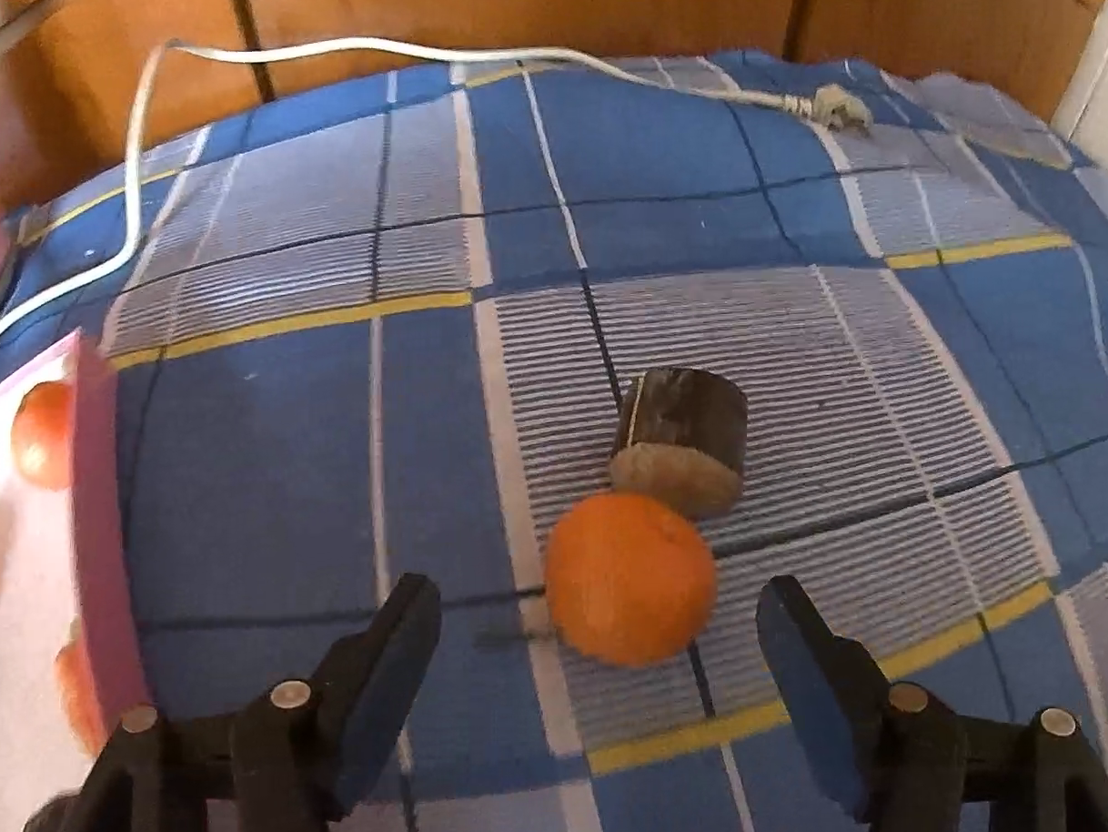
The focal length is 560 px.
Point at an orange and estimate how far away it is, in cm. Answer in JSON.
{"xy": [629, 568], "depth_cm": 11.2}
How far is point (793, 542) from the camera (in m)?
0.151
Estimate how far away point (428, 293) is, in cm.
19.2
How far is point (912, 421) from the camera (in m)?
0.176
